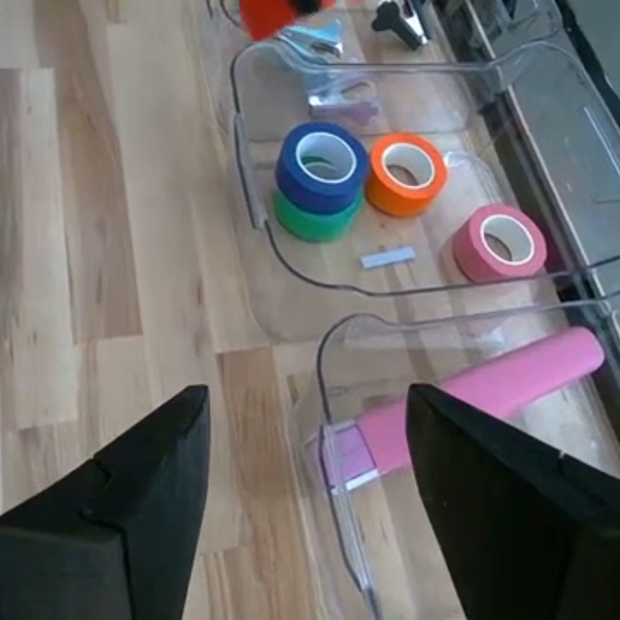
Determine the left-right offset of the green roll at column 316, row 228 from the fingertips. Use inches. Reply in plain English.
1.1 inches to the right to line up with the green roll at column 316, row 228.

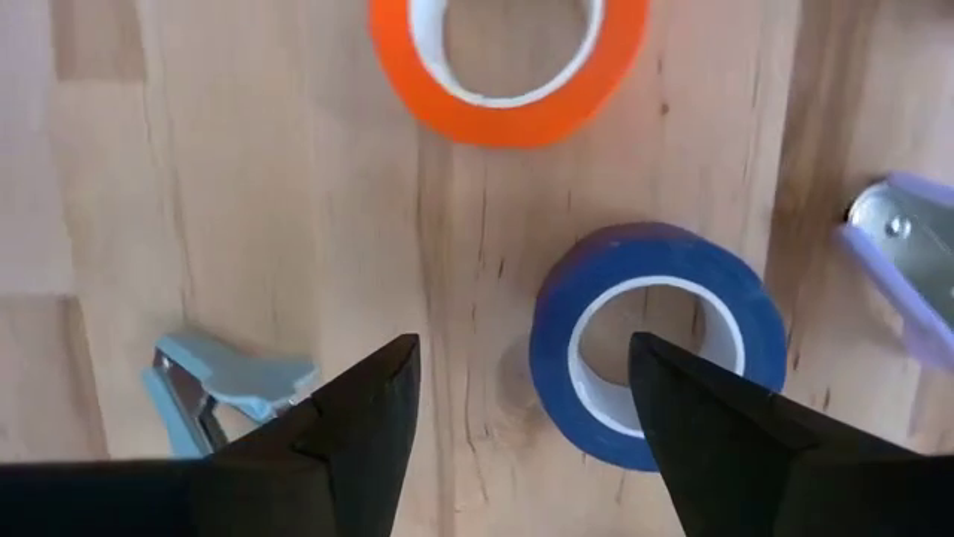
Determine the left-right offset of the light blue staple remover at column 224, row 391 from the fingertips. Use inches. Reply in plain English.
3.3 inches to the left to line up with the light blue staple remover at column 224, row 391.

